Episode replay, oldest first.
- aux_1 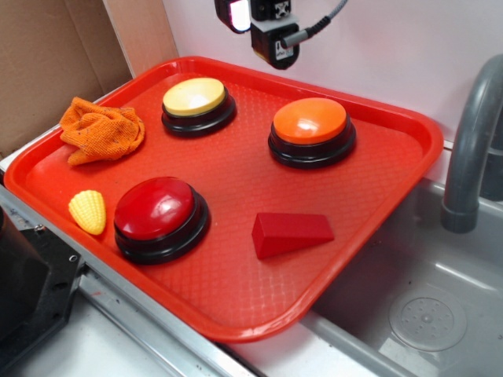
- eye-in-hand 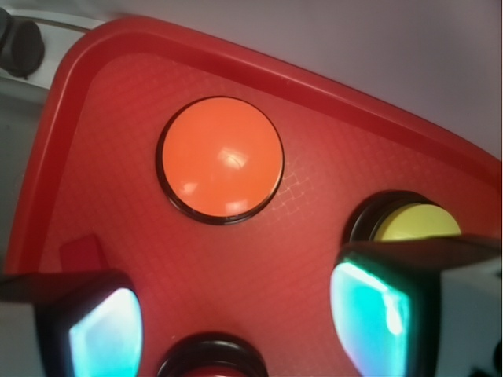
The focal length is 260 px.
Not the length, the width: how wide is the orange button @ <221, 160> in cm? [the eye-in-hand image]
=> about 7.3 cm
